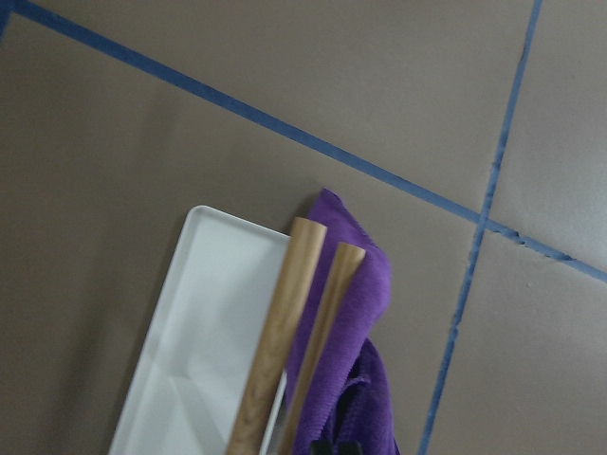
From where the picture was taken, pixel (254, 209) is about thirteen inches away.
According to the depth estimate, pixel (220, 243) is thirteen inches from the camera.
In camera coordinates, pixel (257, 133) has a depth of thirteen inches.
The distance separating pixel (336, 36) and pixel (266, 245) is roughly seven inches.
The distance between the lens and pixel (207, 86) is twelve inches.
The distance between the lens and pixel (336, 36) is fourteen inches.
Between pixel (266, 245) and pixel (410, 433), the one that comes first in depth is pixel (266, 245).
